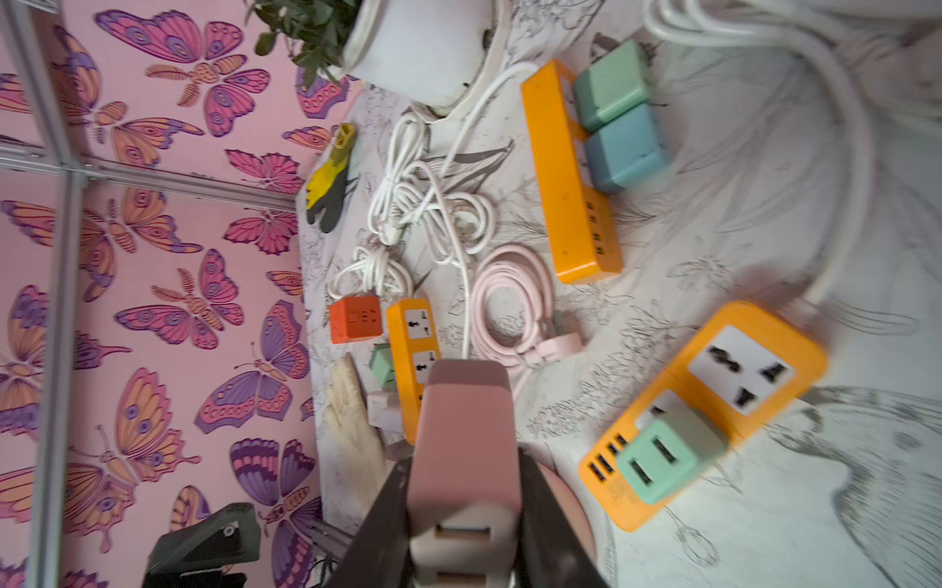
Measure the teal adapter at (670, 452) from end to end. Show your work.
Physical span ~ 5.5 cm
Edge pixels: (632, 487), (708, 419)
Apparent span = sqrt((708 - 632)**2 + (487 - 419)**2) = 102 px
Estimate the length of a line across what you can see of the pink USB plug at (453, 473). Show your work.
Physical span ~ 2.5 cm
Edge pixels: (411, 472), (519, 475)
Apparent span = sqrt((519 - 411)**2 + (475 - 472)**2) = 108 px
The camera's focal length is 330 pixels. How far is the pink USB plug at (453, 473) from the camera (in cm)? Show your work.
Distance from the camera = focal length * physical span / apparent span = 330 * 2.5 / 108 = 7.6 cm
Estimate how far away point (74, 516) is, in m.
0.539
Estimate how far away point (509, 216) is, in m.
0.340
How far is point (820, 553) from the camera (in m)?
0.179
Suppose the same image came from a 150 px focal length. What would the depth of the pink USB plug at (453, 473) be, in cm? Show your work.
Distance from the camera = focal length * physical span / apparent span = 150 * 2.5 / 108 = 3.5 cm
